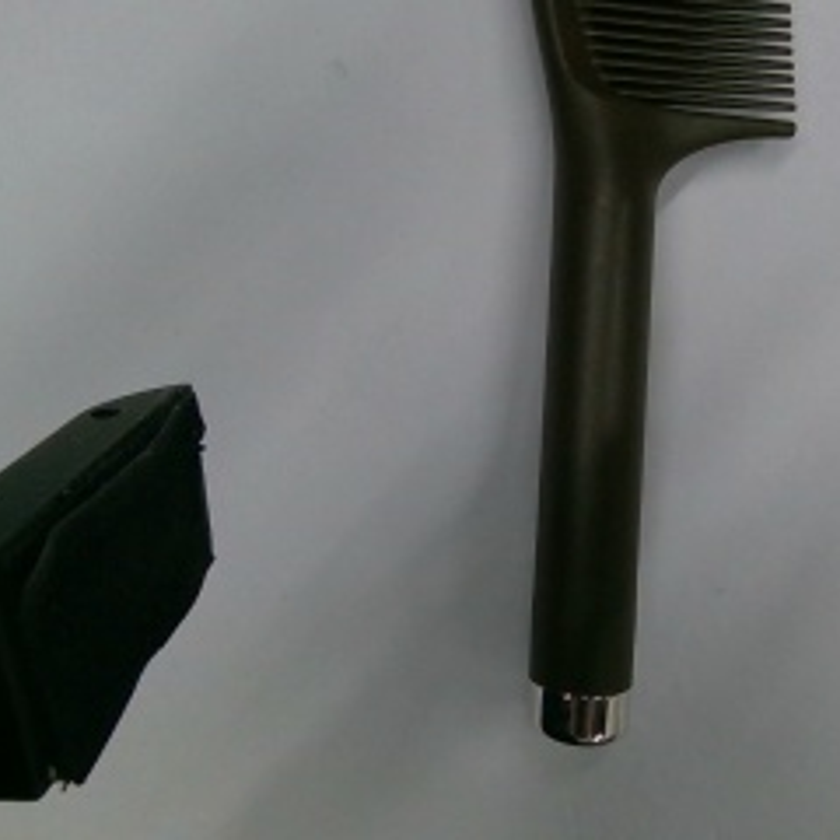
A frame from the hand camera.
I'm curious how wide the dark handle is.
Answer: roughly 1.7 cm
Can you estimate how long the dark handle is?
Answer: roughly 9.4 cm
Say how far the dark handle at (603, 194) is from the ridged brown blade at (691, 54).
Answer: roughly 3.3 cm
